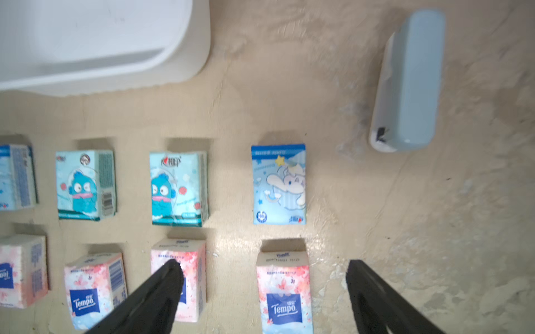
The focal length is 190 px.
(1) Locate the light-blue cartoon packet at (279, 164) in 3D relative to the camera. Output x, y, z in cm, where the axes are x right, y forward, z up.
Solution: (1.4, 17.8, 0.1)
